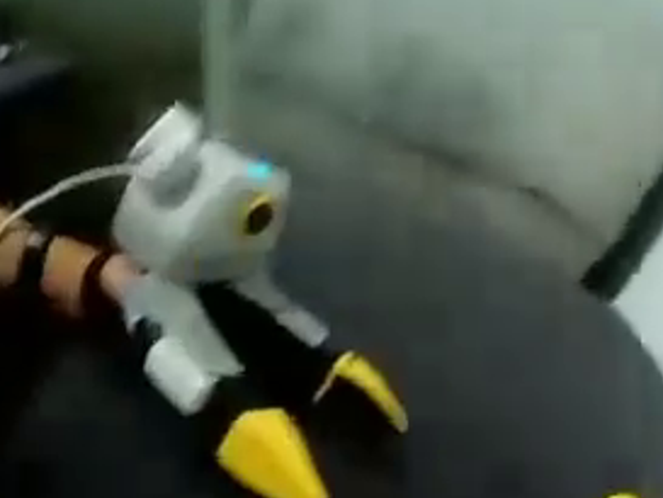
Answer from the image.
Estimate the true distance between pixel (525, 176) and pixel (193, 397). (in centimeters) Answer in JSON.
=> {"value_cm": 74.8}
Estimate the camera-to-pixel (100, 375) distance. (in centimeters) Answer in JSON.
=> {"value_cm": 27.3}
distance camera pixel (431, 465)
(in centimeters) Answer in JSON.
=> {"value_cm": 31.7}
